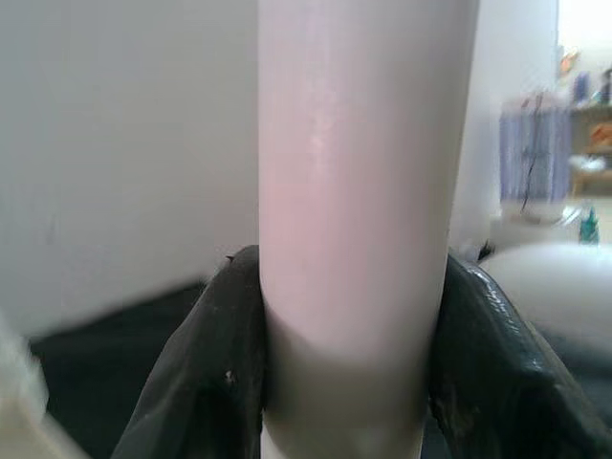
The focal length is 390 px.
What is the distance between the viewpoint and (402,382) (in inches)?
2.64

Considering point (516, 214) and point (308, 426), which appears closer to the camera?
point (308, 426)

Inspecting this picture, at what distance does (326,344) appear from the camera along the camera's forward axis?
63mm

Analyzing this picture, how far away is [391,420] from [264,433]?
26 millimetres

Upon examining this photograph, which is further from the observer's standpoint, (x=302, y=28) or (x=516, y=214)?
(x=516, y=214)

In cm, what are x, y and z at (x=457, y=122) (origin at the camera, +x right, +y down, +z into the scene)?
(2.4, -1.6, 6.1)

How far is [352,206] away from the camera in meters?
0.058

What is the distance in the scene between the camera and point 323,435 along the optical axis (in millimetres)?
69

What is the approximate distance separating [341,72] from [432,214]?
26 millimetres

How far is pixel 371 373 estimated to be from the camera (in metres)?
0.064

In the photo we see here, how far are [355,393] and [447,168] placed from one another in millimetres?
40

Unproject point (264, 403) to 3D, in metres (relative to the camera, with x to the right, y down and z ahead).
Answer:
(-0.008, 0.034, 0.075)

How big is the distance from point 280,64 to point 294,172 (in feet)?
0.056

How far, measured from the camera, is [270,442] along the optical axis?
0.251 ft

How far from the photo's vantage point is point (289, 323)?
0.213 ft

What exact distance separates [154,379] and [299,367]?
0.023 meters

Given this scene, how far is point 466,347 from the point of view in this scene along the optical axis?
6.3cm

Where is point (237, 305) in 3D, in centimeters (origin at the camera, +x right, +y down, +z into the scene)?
(-1.1, 1.3, 6.4)

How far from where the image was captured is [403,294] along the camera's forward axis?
6.1 cm
